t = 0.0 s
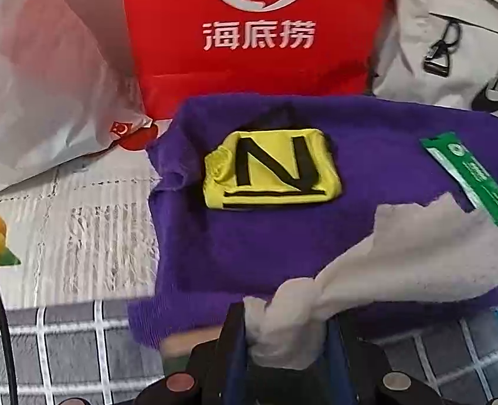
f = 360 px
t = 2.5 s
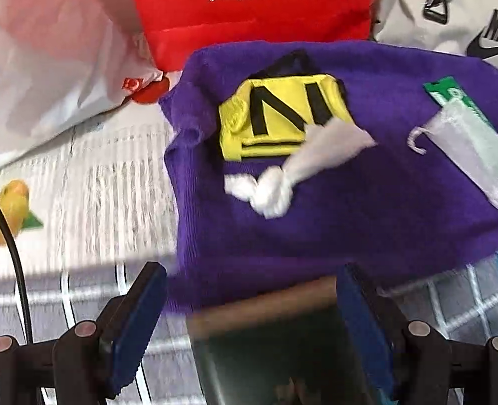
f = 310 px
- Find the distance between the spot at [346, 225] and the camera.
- 8.1 in
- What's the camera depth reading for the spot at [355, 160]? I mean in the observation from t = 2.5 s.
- 9.1 in
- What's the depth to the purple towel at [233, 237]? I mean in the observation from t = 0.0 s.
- 10.3 in
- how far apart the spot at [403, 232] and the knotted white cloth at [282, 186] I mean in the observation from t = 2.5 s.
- 3.8 in
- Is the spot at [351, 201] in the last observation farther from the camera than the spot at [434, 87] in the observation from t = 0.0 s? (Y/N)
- N
